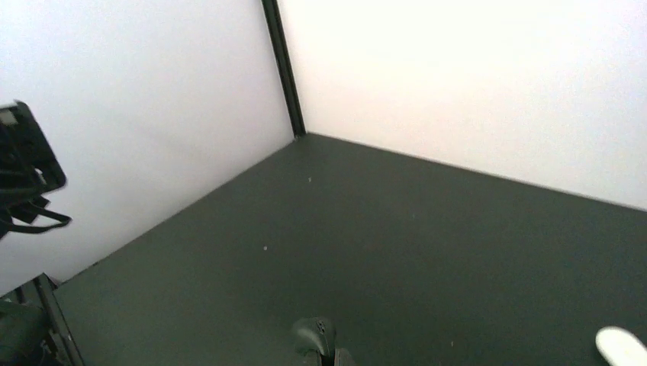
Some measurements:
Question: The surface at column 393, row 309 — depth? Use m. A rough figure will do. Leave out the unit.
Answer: 0.46

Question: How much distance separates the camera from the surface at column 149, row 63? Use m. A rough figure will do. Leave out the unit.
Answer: 0.69

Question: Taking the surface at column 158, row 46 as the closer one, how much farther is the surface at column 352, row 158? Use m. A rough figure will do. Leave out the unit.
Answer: 0.14

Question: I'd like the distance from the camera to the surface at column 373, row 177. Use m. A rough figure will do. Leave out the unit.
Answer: 0.74

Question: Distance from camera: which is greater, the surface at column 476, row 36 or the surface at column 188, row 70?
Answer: surface at column 188, row 70

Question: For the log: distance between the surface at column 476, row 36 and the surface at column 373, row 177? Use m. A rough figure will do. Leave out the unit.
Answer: 0.33

